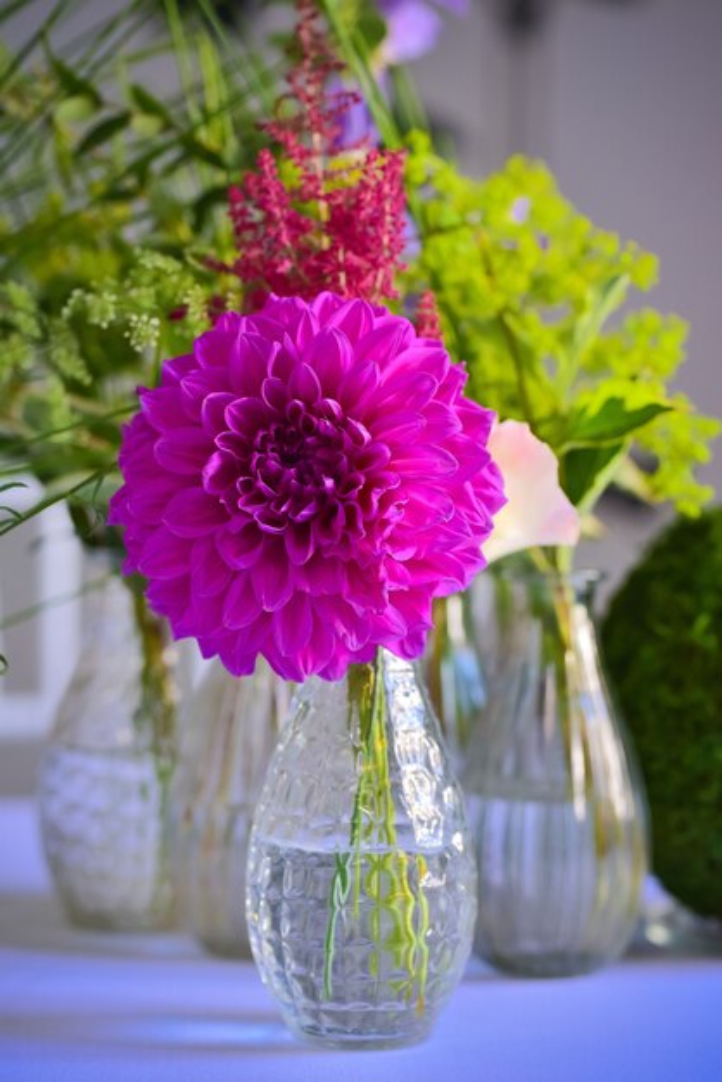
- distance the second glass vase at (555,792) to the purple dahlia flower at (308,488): 0.222 meters
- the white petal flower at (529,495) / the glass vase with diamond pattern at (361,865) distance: 0.136 meters
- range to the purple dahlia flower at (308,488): 0.662 meters
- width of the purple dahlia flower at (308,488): 0.113 meters
